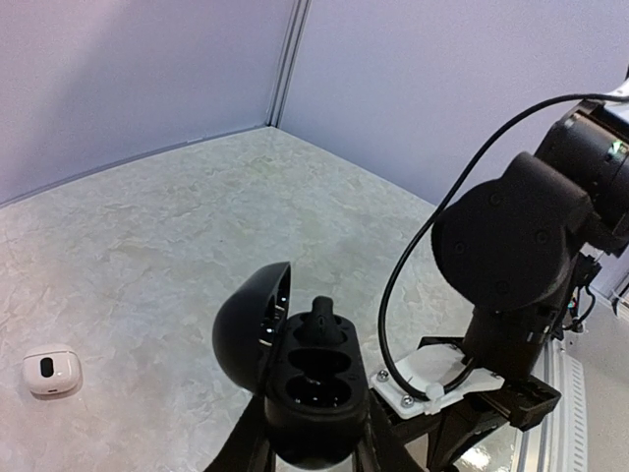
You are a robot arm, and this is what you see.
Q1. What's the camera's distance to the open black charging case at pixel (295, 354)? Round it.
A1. Around 8cm.

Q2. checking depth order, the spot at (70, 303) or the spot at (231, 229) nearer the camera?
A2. The spot at (70, 303) is closer.

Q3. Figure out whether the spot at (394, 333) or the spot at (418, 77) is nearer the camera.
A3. Closer: the spot at (394, 333)

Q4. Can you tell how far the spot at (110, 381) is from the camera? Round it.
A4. Somewhere near 24cm.

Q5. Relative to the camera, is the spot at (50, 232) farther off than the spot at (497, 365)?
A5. Yes.

